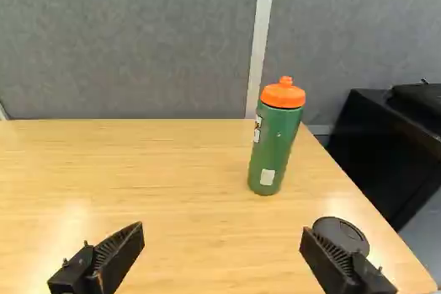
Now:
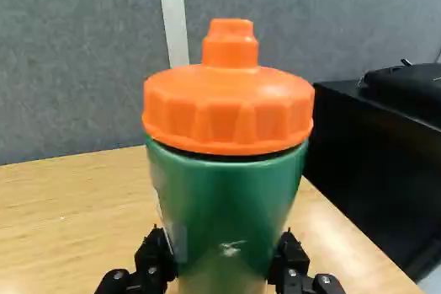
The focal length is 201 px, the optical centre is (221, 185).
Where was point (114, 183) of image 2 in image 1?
[208, 137]
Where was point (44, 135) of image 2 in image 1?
[165, 104]
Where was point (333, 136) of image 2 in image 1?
[359, 130]
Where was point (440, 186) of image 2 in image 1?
[417, 166]
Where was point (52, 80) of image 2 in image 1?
[180, 71]
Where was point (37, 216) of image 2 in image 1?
[171, 146]
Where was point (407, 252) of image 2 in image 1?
[392, 213]
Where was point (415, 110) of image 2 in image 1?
[415, 116]
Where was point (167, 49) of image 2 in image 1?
[251, 57]
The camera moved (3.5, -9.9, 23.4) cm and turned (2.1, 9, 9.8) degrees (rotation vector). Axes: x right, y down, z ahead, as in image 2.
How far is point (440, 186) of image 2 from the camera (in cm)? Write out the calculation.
In image 1: (417, 166)
Lens distortion: too large to triangulate
Depth by eye ≈ 30.0 cm
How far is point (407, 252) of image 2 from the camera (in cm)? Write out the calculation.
In image 1: (392, 213)
Lens distortion: small
With the camera's turn undone = (392, 213) rotated by (-2.1, -9, -9.8) degrees = (347, 193)
Parallax in x = 347 − 407 = -60 px
Pixels from centre = 347 − 221 = 126 px
Depth = (focal length × move right − pixels from centre × move ahead) / parallax = (201 × 3.5 − 126 × 23.4) / (-60) = (703.5 − 2948.4) / (-60) = -2244.9 / (-60) = 37.4 cm
